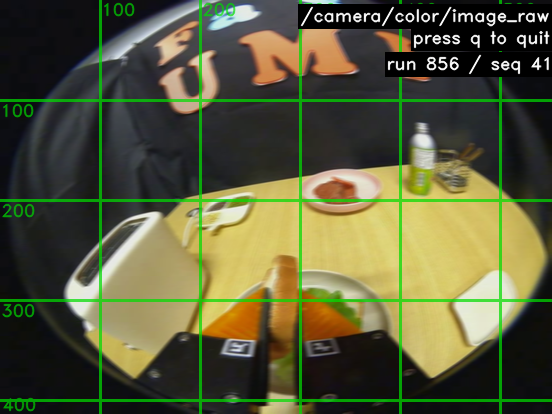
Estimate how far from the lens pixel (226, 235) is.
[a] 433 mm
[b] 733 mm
[a]
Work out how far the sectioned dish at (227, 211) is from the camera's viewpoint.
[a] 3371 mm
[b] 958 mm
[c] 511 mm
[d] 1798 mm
[c]
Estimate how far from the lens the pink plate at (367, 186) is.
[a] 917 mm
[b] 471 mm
[b]
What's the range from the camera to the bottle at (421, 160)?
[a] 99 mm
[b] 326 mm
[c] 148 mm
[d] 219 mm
[b]
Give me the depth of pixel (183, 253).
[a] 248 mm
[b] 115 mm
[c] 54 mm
[a]
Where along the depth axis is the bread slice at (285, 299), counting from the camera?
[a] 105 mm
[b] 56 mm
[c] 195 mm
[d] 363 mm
[a]
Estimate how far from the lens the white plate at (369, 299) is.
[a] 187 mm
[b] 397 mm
[a]
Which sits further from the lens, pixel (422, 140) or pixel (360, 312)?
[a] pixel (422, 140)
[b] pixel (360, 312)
[a]
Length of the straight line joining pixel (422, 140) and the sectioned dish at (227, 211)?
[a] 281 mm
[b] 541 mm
[b]
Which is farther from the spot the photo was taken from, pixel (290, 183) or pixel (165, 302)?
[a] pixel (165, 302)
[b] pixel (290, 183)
[b]
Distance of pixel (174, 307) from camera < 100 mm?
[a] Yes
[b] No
[b]
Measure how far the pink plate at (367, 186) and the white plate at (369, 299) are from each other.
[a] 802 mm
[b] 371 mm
[b]
